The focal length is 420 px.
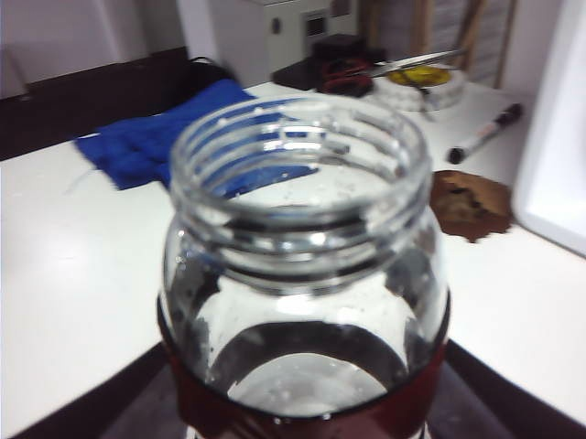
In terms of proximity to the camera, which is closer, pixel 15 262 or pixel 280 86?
pixel 15 262

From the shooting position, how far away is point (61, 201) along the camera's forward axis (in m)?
0.401

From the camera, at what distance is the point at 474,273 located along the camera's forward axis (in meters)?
0.290

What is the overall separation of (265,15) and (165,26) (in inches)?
104.53

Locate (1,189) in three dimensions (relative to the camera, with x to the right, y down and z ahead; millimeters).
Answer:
(-305, -30, 429)

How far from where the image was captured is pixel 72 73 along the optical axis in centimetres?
349.2

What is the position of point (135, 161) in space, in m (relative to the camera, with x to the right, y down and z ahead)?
(-0.162, -0.057, 0.417)

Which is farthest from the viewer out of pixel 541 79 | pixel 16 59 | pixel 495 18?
pixel 16 59

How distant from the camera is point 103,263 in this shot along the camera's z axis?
323 mm

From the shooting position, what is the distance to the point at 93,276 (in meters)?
0.312

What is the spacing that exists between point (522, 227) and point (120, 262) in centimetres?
31.3

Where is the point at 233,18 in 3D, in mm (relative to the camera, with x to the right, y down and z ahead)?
(-278, -865, 1808)

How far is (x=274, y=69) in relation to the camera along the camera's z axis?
5.829 feet

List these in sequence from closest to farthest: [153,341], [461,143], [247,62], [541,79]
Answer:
[153,341] → [461,143] → [541,79] → [247,62]

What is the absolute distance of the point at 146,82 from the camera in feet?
10.746

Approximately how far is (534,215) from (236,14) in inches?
68.89

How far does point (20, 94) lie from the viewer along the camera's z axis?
3.227 meters

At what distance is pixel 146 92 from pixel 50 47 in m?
0.928

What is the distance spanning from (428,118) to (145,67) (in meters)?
3.631

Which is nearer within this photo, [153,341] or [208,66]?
[153,341]

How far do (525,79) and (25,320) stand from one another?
23.73 inches

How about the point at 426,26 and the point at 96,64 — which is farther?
the point at 96,64

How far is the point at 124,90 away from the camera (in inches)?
124.90
